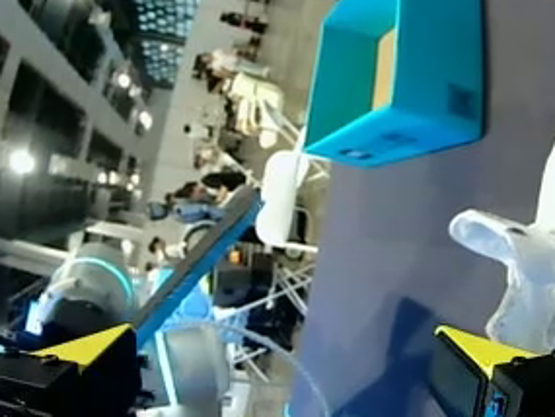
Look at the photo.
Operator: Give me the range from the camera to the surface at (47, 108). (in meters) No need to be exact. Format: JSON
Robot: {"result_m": 5.99}
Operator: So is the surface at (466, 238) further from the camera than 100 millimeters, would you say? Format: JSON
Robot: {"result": true}
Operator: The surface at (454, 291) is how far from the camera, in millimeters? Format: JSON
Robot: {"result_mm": 485}
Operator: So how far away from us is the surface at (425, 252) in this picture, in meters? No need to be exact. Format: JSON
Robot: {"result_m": 0.57}
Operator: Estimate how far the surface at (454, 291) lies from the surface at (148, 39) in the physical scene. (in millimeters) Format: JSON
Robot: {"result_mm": 7635}
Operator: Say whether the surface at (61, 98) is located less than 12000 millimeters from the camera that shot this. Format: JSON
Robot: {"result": true}
